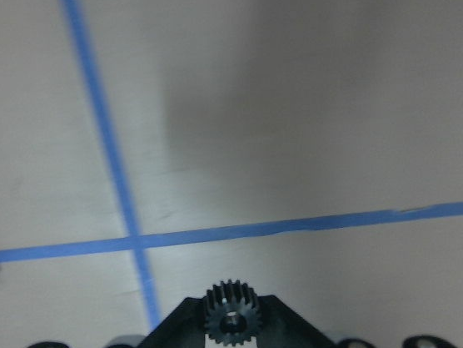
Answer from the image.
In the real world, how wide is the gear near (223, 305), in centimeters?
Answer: 2.0 centimeters
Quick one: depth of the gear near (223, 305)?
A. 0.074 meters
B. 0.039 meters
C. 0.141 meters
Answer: C
